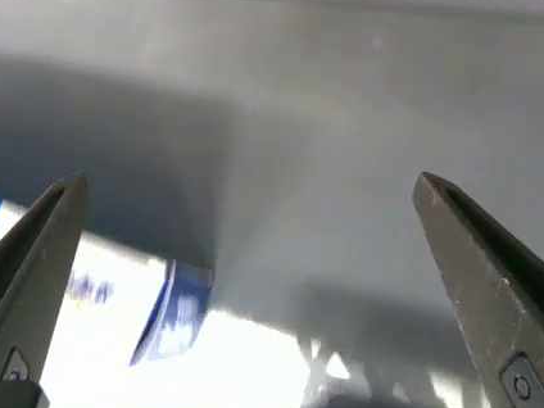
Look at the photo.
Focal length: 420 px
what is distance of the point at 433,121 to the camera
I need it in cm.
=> 19.2 centimetres
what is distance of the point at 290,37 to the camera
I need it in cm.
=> 21.0 centimetres
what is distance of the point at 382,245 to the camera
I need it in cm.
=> 18.4 centimetres
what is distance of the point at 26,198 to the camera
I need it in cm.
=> 22.5 centimetres
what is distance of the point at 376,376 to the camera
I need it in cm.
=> 17.6 centimetres
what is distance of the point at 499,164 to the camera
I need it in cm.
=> 18.4 centimetres
